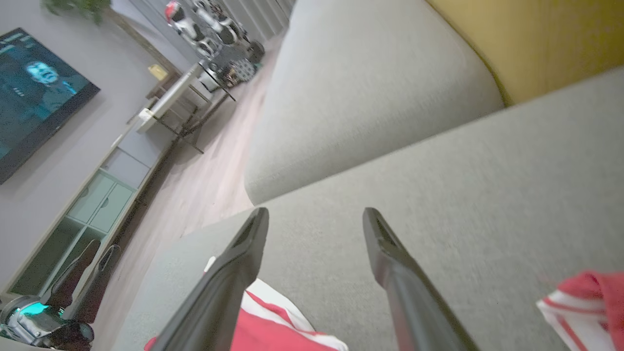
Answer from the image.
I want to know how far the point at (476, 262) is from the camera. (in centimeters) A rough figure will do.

Looks like 19 centimeters.

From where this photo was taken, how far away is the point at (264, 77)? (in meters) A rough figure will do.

It's 2.23 meters away.

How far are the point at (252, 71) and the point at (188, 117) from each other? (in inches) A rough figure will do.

About 39 inches, straight-line.

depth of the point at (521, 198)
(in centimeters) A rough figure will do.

It's about 20 centimeters away.

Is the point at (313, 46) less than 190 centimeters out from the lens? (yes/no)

Yes

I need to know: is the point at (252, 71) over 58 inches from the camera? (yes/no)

Yes

